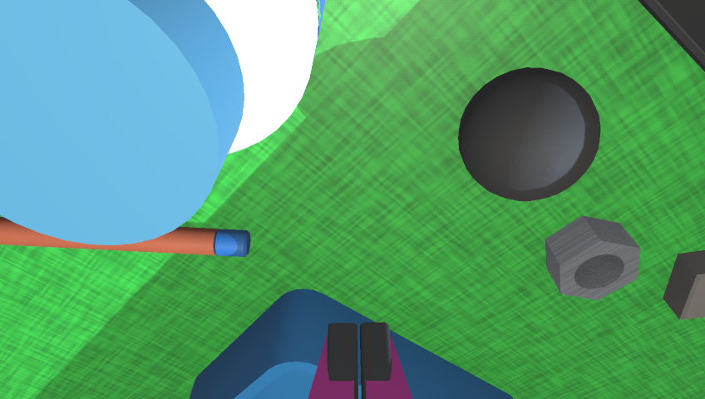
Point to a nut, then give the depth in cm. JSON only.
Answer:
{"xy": [597, 269], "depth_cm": 19.7}

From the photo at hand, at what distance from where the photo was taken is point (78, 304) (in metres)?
0.217

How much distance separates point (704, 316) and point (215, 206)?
0.231 metres

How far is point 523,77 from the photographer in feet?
0.418

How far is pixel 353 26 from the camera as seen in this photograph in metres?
0.142

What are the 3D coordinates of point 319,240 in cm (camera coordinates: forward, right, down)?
(19.5, -1.5, 1.9)

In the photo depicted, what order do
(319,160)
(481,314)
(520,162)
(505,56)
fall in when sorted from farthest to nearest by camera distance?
(481,314), (319,160), (505,56), (520,162)

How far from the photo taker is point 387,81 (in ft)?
0.500

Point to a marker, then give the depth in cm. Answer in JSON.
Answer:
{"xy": [163, 243], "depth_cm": 18.0}

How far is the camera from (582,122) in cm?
12.2

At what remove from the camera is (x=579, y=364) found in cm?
25.2

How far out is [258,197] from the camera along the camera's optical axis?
181 millimetres

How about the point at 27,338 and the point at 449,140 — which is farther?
the point at 27,338

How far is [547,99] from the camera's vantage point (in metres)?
0.121

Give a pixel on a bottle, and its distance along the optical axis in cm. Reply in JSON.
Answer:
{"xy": [139, 105], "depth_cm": 4.0}

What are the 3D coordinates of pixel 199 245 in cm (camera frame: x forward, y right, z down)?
(18.1, -6.4, 1.9)

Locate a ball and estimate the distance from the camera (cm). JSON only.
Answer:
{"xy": [529, 134], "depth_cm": 12.1}

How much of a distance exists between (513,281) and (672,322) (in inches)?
3.85

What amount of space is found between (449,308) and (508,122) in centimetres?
12.6

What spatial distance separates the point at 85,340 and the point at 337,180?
0.565 ft
